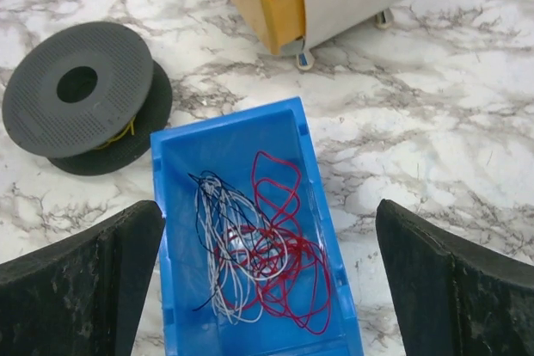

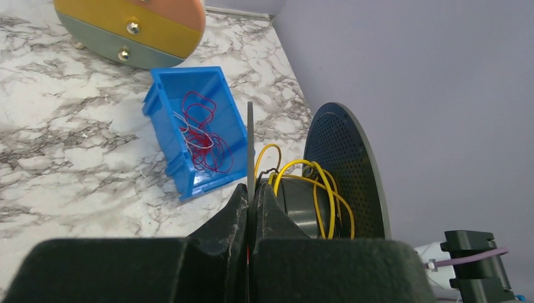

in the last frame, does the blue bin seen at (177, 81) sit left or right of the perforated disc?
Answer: Left
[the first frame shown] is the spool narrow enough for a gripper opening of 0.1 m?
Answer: No
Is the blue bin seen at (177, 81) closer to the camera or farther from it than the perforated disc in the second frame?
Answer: Farther
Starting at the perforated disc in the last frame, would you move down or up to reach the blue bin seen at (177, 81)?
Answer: Up
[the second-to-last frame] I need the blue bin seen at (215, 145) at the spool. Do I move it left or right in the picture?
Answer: Left
